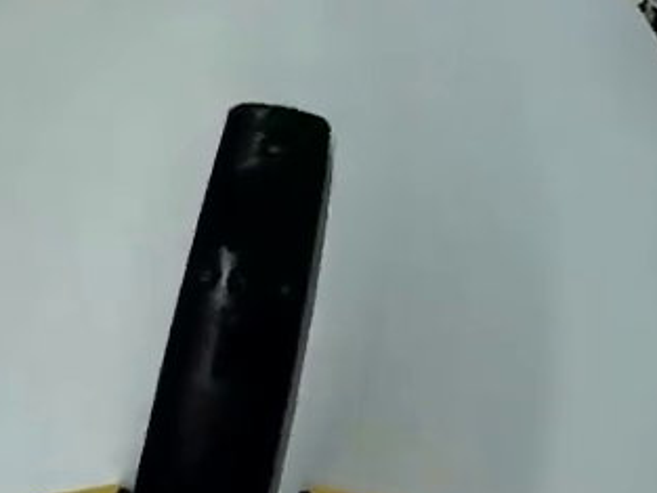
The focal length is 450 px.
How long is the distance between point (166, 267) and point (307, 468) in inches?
3.07

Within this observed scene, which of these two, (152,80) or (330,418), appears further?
(152,80)

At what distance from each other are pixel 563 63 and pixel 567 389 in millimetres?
184

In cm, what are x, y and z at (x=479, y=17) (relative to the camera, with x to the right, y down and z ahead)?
(9.3, -12.9, 22.1)

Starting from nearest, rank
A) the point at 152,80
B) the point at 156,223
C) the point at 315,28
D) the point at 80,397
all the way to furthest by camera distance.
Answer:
the point at 80,397, the point at 156,223, the point at 152,80, the point at 315,28

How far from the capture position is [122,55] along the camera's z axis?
0.535ft

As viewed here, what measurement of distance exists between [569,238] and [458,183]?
0.196 ft

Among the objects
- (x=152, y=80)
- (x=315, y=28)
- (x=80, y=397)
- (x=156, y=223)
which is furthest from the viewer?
(x=315, y=28)

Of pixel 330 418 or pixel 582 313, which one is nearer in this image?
pixel 330 418

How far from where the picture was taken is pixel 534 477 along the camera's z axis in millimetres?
137

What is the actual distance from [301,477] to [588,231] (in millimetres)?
162

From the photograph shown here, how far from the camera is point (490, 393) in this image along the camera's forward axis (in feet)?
0.474

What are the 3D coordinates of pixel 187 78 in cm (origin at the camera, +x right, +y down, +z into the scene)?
(-5.4, -6.9, 16.4)

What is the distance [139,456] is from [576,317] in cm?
17.2

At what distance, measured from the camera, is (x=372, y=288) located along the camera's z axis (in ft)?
0.485

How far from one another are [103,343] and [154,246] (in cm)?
3.6

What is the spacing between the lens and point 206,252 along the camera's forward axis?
128mm

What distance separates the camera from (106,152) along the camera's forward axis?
0.476 feet

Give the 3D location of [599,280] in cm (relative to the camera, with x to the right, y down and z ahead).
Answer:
(12.5, 1.3, 17.4)

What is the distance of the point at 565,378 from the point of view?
153 millimetres

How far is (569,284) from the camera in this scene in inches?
6.64

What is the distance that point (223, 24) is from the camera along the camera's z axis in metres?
0.179

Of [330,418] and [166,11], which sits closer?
[330,418]
